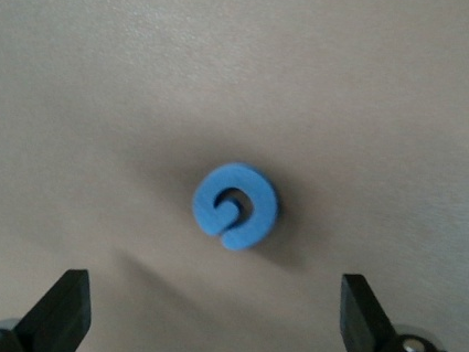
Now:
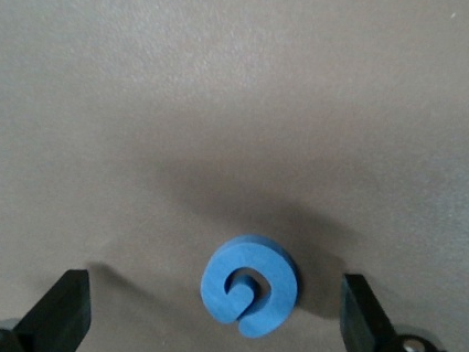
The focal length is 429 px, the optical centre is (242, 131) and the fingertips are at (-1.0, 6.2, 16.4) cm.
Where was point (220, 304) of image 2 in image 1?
[208, 216]
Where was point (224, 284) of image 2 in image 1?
[214, 201]
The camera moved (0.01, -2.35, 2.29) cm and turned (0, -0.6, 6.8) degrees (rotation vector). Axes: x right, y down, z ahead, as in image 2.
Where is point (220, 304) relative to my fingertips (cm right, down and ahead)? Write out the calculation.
Same point in image 1: (208, 216)
Lens distortion: small
Without the rotation = (208, 216) rotated by (0, 0.6, -6.8) degrees = (223, 219)
Disparity in y = 219 − 304 = -85 px
Pixels from centre = 219 − 131 = 88 px
Depth = (focal length × move down − pixels from centre × move ahead) ÷ disparity = (429 × (-2.35) − 88 × 2.29) ÷ (-85) = (-1008.15 − 201.52) ÷ (-85) = -1209.67 ÷ (-85) = 14.2 cm
Right of the camera = (x − centre x) × depth ÷ focal length = (220 − 242) × 14.2 ÷ 429 = -0.7 cm
Down from the camera = (y − centre y) × depth ÷ focal length = (304 − 131) × 14.2 ÷ 429 = 5.7 cm
From the fingertips = (right, down, depth) − fingertips = (-0.7, 5.7, 14.2) − (-1.0, 6.2, 16.4) = (0.3, -0.5, -2.2) cm
Would the fingertips close on that exact spot? yes
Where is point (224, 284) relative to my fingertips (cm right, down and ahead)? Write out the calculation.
Same point in image 1: (214, 201)
Lens distortion: small
Without the rotation = (214, 201) rotated by (0, 0.6, -6.8) degrees = (227, 204)
Disparity in y = 204 − 284 = -80 px
Pixels from centre = 204 − 131 = 73 px
Depth = (focal length × move down − pixels from centre × move ahead) ÷ disparity = (429 × (-2.35) − 73 × 2.29) ÷ (-80) = (-1008.15 − 167.17) ÷ (-80) = -1175.32 ÷ (-80) = 14.7 cm
Right of the camera = (x − centre x) × depth ÷ focal length = (224 − 242) × 14.7 ÷ 429 = -0.6 cm
Down from the camera = (y − centre y) × depth ÷ focal length = (284 − 131) × 14.7 ÷ 429 = 5.2 cm
From the fingertips = (right, down, depth) − fingertips = (-0.6, 5.2, 14.7) − (-1.0, 6.2, 16.4) = (0.4, -1.0, -1.7) cm
Would the fingertips close on that exact spot? maybe
